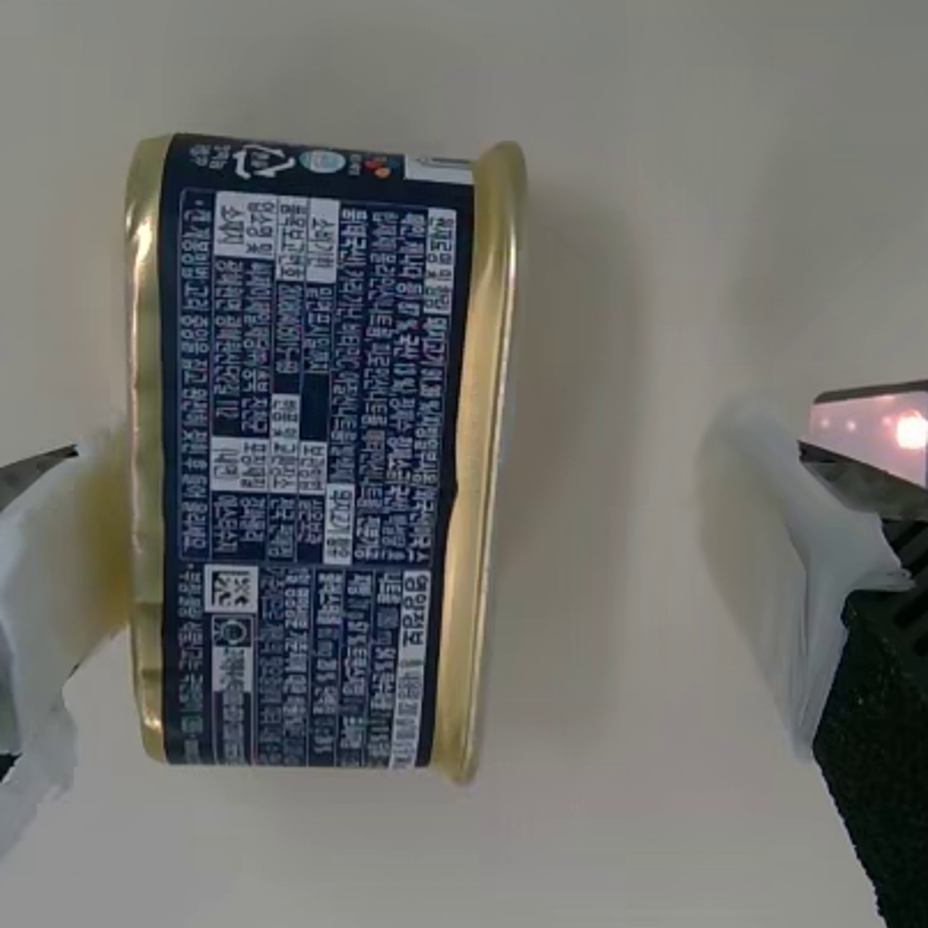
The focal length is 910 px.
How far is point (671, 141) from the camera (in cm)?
16.4
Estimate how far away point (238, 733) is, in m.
0.122
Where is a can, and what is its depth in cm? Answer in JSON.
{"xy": [323, 293], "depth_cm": 10.7}
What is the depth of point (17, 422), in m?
0.156
